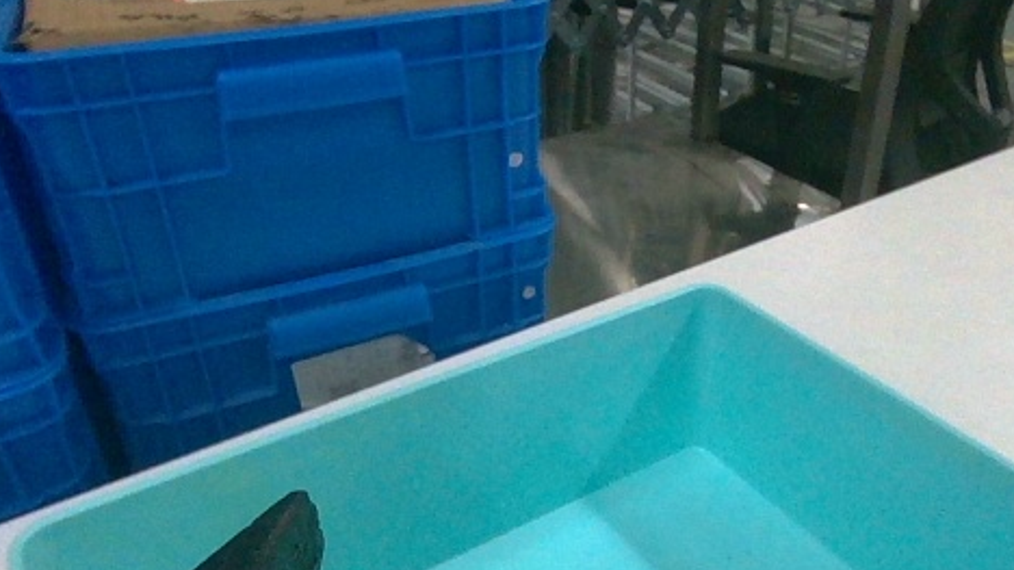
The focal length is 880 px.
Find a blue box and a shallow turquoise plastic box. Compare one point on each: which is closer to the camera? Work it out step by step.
Blue box: pixel (211, 165), depth ≈ 50.5 cm
Shallow turquoise plastic box: pixel (655, 555), depth ≈ 41.8 cm
Comparison: 41.8 < 50.5
Closer to the camera: shallow turquoise plastic box
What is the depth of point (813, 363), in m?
0.40
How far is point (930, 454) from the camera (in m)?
0.35
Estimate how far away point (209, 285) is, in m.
0.54
